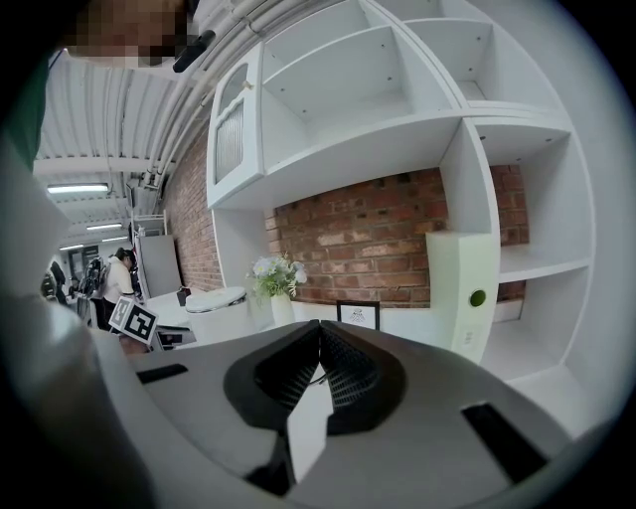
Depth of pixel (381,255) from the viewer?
53.0 cm
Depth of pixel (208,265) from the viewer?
124.1 cm
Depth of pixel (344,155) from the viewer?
28.3 cm
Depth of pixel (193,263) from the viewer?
148.1 cm
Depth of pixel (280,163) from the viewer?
30.1 cm
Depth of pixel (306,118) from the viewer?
49.3 cm
